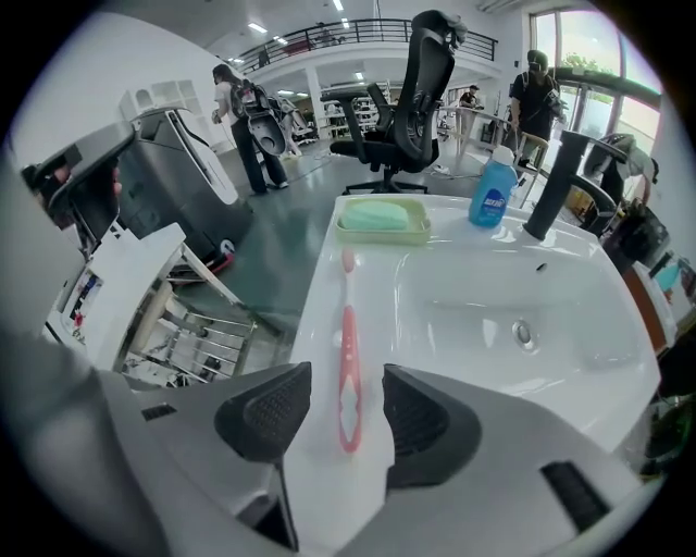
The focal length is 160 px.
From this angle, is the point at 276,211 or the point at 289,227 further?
the point at 276,211

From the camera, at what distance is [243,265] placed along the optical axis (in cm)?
91.8

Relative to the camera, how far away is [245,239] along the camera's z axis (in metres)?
1.09

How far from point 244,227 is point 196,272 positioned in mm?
810

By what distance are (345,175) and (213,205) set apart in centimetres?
138.8

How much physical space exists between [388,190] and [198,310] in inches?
60.65

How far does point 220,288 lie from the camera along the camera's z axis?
549 mm

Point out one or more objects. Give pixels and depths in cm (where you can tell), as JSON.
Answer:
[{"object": "pink toothbrush", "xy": [349, 358]}, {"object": "green soap dish", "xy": [384, 217], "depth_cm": 19.3}, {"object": "black faucet", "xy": [555, 184]}, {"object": "white sink counter", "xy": [317, 317]}, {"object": "blue bottle", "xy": [495, 186]}]

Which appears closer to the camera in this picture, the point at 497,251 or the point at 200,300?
the point at 497,251

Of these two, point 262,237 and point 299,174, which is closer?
point 262,237

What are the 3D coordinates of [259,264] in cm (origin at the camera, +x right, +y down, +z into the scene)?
(-53.5, -10.5, 90.8)

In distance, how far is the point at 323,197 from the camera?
1.36 m

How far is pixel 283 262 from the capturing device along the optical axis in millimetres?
897

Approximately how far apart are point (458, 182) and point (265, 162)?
2077 millimetres

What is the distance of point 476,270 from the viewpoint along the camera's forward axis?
0.565ft

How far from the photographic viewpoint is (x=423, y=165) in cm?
73.0

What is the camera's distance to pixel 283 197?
147.4 centimetres

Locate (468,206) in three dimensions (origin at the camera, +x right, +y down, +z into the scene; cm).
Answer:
(20.1, -12.8, 22.5)
